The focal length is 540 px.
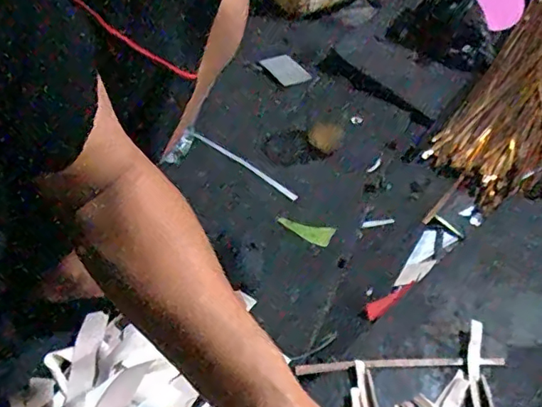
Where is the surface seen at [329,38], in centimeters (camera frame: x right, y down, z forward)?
(10.6, -29.7, 96.6)

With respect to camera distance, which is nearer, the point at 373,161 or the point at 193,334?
the point at 193,334

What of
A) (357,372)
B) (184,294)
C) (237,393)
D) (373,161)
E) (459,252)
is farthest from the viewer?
(373,161)

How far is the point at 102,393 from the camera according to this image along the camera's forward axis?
532 mm

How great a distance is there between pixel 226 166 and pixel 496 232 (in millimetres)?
379

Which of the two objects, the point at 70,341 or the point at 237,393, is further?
the point at 70,341

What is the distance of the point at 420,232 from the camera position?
0.707 meters

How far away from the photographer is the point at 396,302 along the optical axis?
2.127 ft

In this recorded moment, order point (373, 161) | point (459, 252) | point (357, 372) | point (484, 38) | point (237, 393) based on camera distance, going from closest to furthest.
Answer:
point (237, 393), point (357, 372), point (459, 252), point (373, 161), point (484, 38)

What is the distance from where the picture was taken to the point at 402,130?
82.6cm

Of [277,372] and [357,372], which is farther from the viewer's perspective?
[357,372]

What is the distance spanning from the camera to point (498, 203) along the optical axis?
0.751 meters

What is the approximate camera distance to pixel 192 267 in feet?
1.138

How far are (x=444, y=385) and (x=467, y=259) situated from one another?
0.187 meters

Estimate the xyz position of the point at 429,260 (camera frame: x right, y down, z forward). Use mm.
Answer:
(206, 74, 693)

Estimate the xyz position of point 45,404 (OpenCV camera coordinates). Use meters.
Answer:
(-0.226, 0.201, 0.535)

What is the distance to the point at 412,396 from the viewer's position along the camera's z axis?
55.2cm

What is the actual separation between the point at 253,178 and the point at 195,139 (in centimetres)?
10.6

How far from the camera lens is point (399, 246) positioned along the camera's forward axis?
0.707 meters

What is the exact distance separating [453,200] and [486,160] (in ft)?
0.247

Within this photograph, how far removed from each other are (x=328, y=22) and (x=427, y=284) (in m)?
0.543

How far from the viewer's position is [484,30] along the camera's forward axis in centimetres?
92.5

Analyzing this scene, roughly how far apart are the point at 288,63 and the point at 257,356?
0.670 meters
